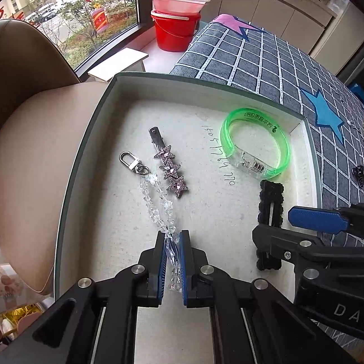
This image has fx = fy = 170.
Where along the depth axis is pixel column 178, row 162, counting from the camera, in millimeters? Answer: 151 mm or so.
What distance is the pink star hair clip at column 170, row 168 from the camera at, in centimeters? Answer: 14.1 cm from the camera.
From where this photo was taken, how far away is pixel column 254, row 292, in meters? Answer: Its depth is about 0.059 m.
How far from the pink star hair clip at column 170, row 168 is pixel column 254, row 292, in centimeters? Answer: Roughly 10.9 cm.
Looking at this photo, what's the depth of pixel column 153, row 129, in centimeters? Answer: Close to 14.8 cm.
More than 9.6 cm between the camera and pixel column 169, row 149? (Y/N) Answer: Y
